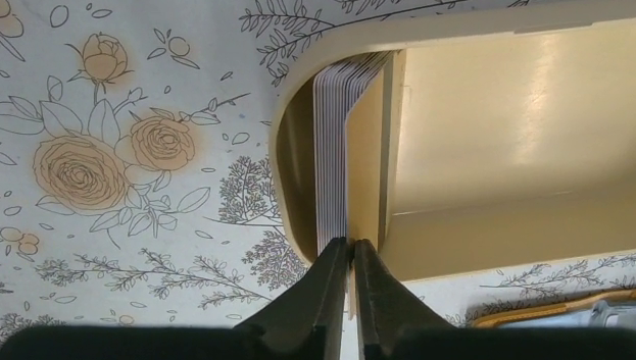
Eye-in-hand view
Input: Checking: how far is pixel (445, 341) from my camera right now? Use a full sentence.
Output: The distance from the camera to pixel (445, 341) is 3.2 cm.
Input: If I'm looking through this camera, how far away is pixel (164, 32)? Use a full sentence.
Output: Along the camera's viewing axis, pixel (164, 32) is 17.3 cm out.
Input: Roughly how far is pixel (79, 188) from pixel (625, 117) in the actual scene? Use a full sentence.
Output: Going straight from pixel (79, 188) to pixel (625, 117) covers 25.1 cm.
Input: I'm checking: pixel (79, 188) further than 27 cm from the camera? Reply YES or NO.
Output: NO
